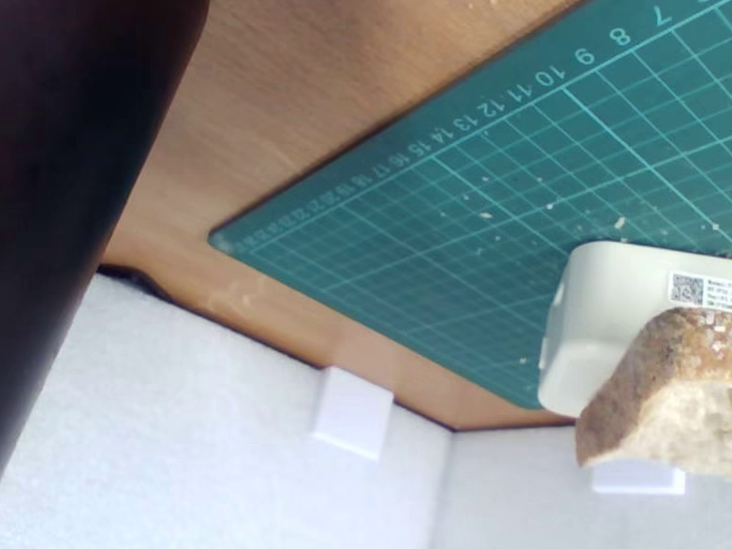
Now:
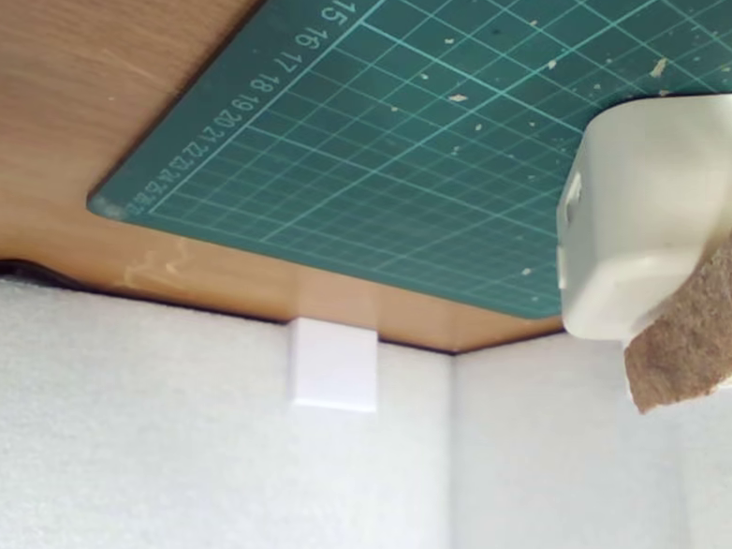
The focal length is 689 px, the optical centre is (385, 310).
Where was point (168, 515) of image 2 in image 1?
[194, 500]
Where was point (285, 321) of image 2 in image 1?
[321, 367]
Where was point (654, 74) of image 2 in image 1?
[617, 226]
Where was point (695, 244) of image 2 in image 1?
[625, 342]
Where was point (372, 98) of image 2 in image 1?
[429, 204]
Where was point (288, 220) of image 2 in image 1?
[349, 279]
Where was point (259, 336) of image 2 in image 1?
[297, 374]
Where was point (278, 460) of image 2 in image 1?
[290, 480]
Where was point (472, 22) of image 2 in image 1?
[501, 171]
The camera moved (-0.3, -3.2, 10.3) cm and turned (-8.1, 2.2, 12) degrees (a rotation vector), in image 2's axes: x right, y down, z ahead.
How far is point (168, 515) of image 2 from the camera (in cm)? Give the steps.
Same point in image 1: (194, 500)
Lens distortion: small
With the camera's turn undone = (194, 500) rotated by (8.1, -2.2, -12) degrees = (205, 438)
Shift in y = 438 − 515 = -77 px
Pixels from centre = 438 − 310 = 128 px
Depth = (focal length × move down − pixels from centre × move ahead) ÷ shift = (689 × (-3.2) − 128 × 10.3) ÷ (-77) = (-2204.8 − 1318.4) ÷ (-77) = -3523.2 ÷ (-77) = 45.8 cm
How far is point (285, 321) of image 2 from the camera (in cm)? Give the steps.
Same point in image 1: (321, 367)
Lens distortion: small
With the camera's turn undone = (321, 367) rotated by (8.1, -2.2, -12) degrees = (298, 285)
Shift in y = 285 − 321 = -36 px
Pixels from centre = 285 − 310 = -25 px
Depth = (focal length × move down − pixels from centre × move ahead) ÷ shift = (689 × (-3.2) − (-25) × 10.3) ÷ (-36) = (-2204.8 − (-257.5)) ÷ (-36) = -1947.3 ÷ (-36) = 54.1 cm
